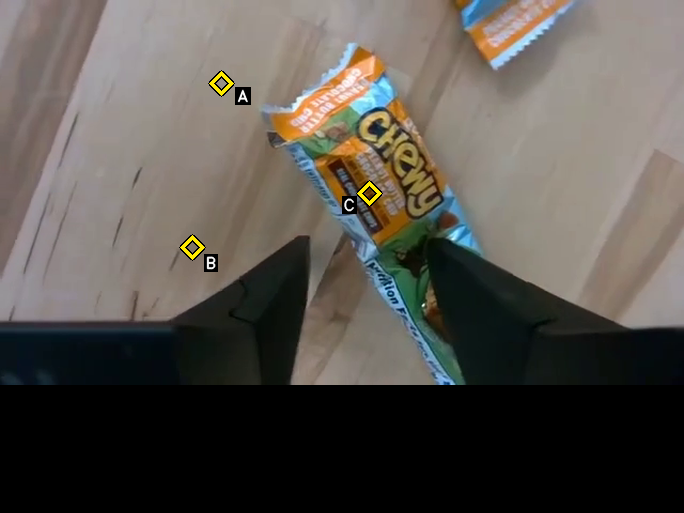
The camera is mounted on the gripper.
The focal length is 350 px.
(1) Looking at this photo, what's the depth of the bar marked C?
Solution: Its depth is about 96 millimetres.
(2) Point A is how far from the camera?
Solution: 102 millimetres.
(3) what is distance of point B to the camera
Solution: Roughly 109 millimetres from the viewpoint.
